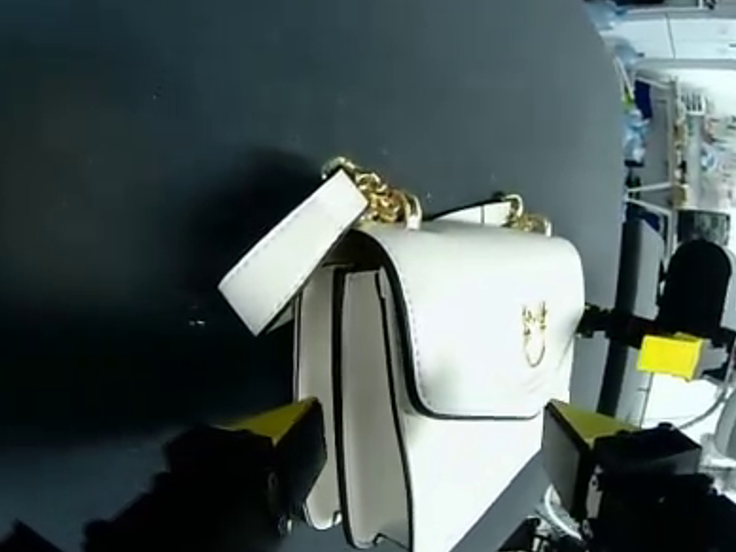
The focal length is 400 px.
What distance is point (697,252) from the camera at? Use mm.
Its depth is about 258 millimetres.

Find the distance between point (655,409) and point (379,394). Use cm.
Somewhere around 460.5 centimetres.

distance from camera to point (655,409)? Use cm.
About 330.3 centimetres from the camera.

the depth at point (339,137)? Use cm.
The depth is 16.1 centimetres.

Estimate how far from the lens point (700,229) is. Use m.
Looks like 3.063 metres.

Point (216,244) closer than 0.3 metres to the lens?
Yes

